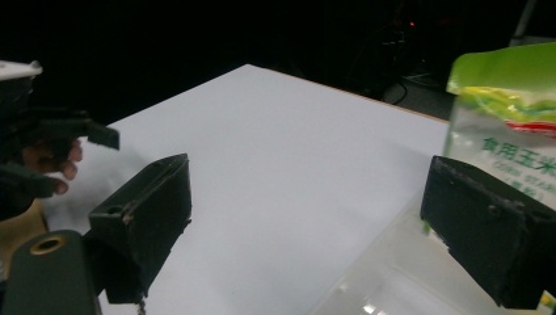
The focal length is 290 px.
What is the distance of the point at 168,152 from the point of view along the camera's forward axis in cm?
46.9

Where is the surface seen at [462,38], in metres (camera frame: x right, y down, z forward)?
(0.952, -0.611, 1.458)

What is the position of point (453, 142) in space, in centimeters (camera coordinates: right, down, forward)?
(14.7, -1.2, 23.7)

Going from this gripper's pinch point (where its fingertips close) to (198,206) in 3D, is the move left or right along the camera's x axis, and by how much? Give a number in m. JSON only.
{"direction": "left", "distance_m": 0.109}

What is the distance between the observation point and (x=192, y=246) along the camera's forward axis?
31.6 centimetres

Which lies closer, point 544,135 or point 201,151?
point 544,135

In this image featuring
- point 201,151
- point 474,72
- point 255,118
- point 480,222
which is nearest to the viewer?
point 480,222

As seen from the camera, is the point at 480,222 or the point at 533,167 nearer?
the point at 480,222

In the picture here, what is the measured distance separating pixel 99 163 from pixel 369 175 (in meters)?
0.427

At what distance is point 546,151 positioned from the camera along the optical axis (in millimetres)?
188

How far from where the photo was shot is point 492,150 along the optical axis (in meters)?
0.215

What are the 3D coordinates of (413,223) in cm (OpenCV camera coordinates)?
(12.1, 5.9, 25.3)

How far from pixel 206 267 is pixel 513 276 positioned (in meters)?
0.275

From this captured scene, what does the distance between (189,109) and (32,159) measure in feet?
0.976

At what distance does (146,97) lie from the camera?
2.424ft

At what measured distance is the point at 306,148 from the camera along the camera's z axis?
0.428 meters

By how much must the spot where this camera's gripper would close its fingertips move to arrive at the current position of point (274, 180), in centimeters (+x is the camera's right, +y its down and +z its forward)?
(-1.3, 2.5, 27.0)

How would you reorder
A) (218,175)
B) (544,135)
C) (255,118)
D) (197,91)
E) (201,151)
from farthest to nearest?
(197,91) > (255,118) > (201,151) > (218,175) > (544,135)

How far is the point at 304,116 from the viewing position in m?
0.503

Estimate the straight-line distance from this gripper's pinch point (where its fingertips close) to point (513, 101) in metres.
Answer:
0.178

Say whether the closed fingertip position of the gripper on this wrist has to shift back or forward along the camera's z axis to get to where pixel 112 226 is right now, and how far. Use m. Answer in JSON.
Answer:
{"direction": "back", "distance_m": 0.052}

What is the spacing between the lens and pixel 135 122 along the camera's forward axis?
56.8 centimetres

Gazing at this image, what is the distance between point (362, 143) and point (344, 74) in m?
1.440

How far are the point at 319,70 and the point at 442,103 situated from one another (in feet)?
2.360

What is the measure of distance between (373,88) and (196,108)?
1417mm

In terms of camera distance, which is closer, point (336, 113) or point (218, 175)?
point (218, 175)

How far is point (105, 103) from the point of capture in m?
0.665
